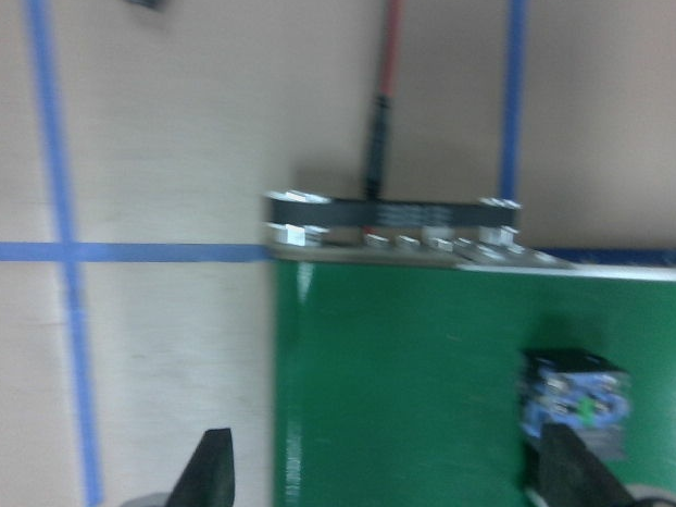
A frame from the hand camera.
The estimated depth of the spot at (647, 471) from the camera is 24.2 cm.
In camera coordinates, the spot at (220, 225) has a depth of 25.3 cm.
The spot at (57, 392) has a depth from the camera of 26.2 cm.
